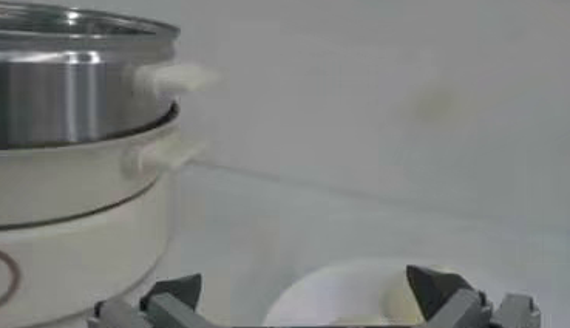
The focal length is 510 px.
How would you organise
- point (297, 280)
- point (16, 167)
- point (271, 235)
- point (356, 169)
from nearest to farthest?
point (16, 167)
point (297, 280)
point (271, 235)
point (356, 169)

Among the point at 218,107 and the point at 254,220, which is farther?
the point at 218,107

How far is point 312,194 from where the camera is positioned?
28.86 inches

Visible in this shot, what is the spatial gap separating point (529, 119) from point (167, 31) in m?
0.45

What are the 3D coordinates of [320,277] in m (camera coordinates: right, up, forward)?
(0.033, -0.107, 0.482)

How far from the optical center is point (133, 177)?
1.292 ft

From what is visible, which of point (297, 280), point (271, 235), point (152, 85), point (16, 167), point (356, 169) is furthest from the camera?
point (356, 169)

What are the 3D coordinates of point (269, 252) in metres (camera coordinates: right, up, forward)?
(-0.017, -0.098, 0.561)

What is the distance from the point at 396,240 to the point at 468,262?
91mm

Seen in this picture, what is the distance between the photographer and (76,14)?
21.27 inches

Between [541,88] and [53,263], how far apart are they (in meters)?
0.57

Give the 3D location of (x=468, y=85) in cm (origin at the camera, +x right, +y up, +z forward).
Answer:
(23.0, 9.8, 63.8)

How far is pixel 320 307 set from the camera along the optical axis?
0.45 m

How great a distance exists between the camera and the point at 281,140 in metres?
0.72

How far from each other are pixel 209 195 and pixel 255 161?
95 mm

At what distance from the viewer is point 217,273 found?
1.662 ft

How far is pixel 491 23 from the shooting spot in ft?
2.00

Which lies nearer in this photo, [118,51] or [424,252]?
[118,51]

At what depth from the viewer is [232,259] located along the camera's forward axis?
53.8 cm

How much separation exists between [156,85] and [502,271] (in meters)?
0.43

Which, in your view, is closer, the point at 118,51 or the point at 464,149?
the point at 118,51

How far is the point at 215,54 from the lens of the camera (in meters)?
0.71

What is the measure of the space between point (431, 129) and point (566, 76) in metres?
0.17
